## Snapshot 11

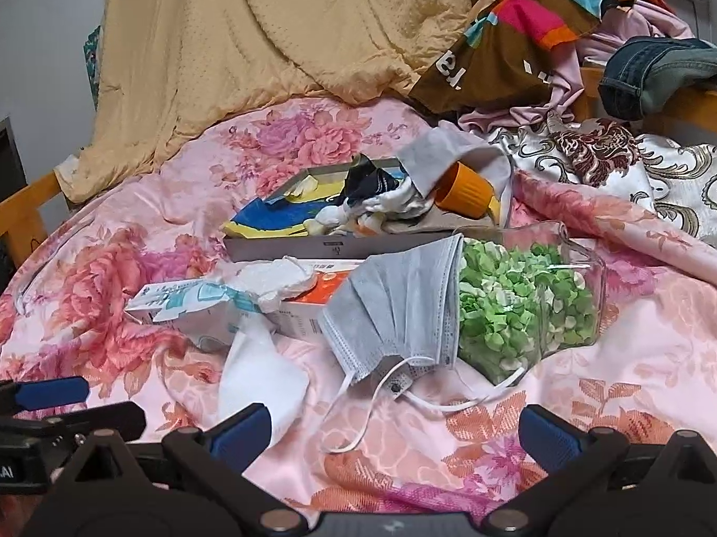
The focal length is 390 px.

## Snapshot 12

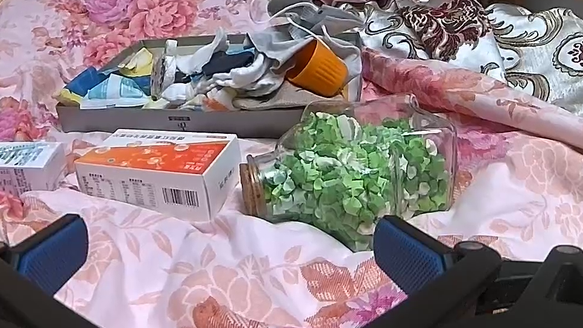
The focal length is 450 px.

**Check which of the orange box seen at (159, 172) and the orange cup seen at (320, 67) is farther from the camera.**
the orange cup

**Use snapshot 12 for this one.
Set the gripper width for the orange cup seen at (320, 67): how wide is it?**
55 millimeters

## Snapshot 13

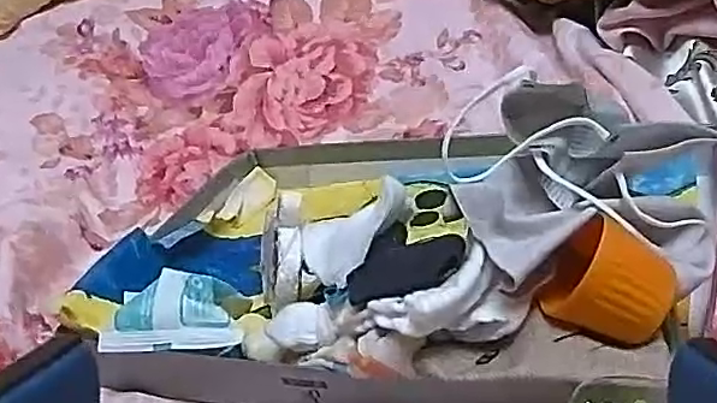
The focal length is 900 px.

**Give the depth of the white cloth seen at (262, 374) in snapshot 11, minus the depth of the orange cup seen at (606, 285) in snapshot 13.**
-74 millimeters

